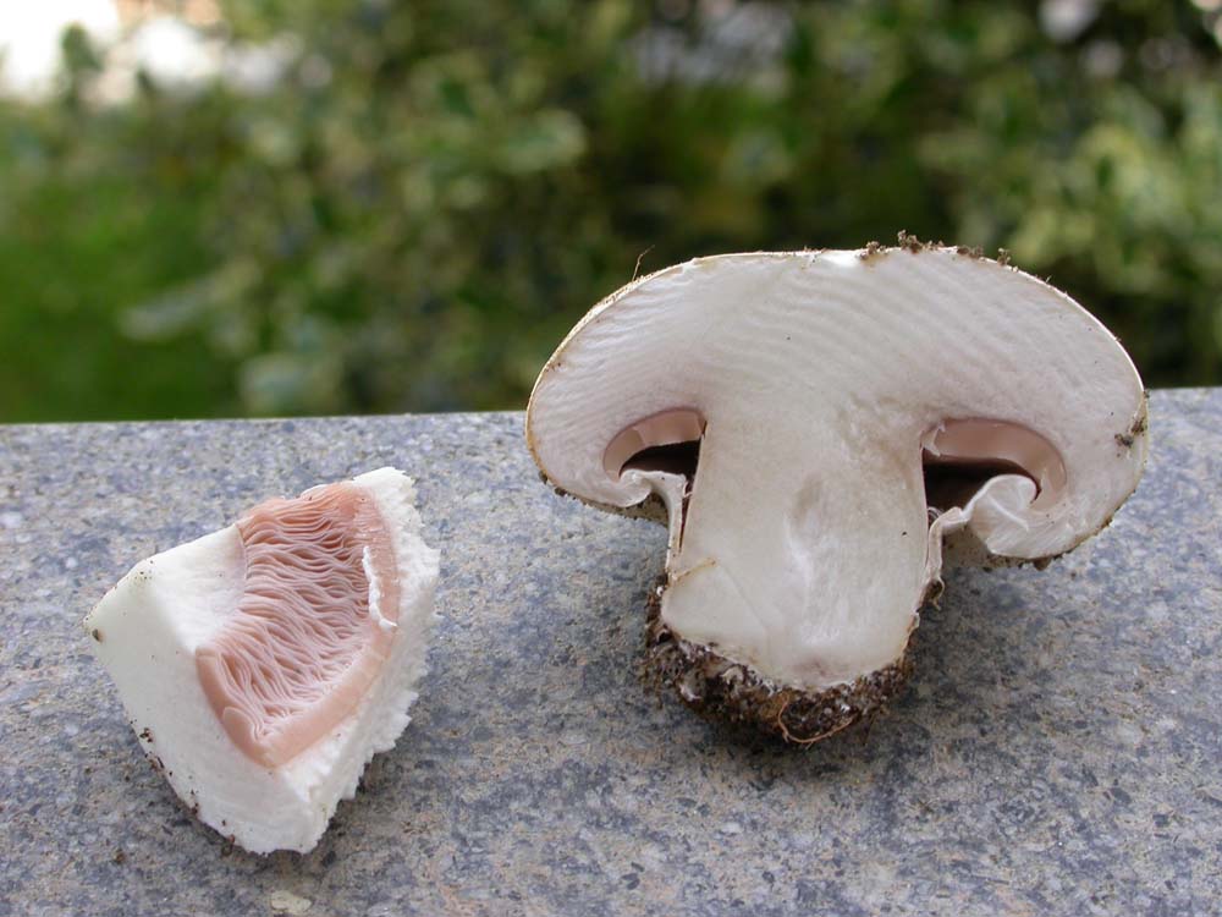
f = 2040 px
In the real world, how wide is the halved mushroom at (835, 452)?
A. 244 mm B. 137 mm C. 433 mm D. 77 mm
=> D.
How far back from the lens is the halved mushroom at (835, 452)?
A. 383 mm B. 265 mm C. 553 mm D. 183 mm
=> B.
